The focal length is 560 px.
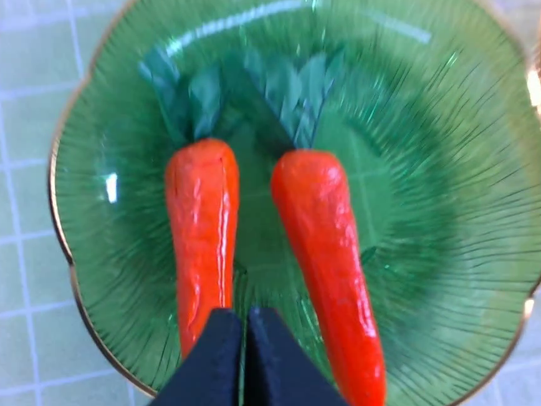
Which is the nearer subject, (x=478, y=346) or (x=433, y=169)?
(x=478, y=346)

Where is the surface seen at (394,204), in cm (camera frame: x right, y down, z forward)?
(6.7, 0.1, 31.3)

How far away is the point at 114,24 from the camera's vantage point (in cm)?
27.3

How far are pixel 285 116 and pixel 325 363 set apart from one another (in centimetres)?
13.0

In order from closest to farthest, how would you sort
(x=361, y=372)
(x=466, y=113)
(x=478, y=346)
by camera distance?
(x=361, y=372) → (x=478, y=346) → (x=466, y=113)

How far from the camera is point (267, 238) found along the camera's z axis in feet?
1.005

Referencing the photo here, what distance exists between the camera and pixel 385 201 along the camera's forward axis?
31.2 cm

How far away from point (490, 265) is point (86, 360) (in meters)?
0.216

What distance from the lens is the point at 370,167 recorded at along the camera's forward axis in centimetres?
31.4

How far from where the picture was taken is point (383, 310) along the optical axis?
0.305 m

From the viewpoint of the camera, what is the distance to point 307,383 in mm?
85

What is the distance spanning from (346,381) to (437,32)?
18.0 centimetres

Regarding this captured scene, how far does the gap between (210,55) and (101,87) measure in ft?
0.190

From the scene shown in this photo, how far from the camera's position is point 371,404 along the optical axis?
25.0 centimetres

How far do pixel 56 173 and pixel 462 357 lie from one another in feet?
0.710

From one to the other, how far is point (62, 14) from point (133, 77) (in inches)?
2.95

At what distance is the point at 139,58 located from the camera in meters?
0.279

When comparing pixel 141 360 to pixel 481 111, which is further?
pixel 481 111

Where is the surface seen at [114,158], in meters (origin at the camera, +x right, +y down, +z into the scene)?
(-0.081, -0.023, 0.291)

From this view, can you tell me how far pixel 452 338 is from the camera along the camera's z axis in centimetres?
29.1

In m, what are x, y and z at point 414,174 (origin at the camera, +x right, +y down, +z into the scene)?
(0.079, -0.016, 0.315)

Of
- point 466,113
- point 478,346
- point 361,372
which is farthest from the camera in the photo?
point 466,113

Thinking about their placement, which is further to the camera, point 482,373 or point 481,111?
point 481,111
